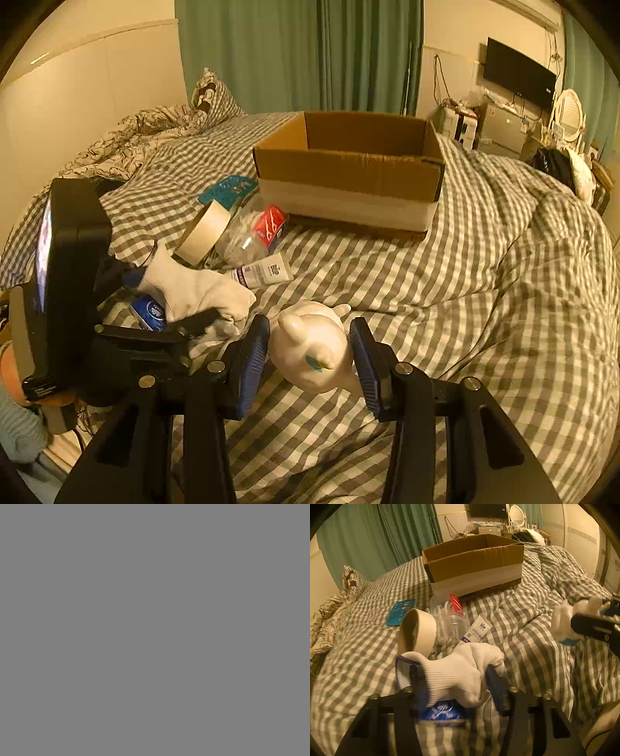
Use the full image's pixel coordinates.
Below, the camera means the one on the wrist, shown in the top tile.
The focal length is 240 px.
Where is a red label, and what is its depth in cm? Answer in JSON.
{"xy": [268, 229], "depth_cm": 27.9}
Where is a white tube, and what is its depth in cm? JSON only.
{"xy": [268, 273], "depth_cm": 25.7}
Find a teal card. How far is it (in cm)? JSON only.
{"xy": [229, 190], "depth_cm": 39.2}
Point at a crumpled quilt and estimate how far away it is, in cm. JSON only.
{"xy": [128, 140], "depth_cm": 53.3}
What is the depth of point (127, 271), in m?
0.17
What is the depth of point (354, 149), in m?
0.39
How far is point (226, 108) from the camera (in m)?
0.71
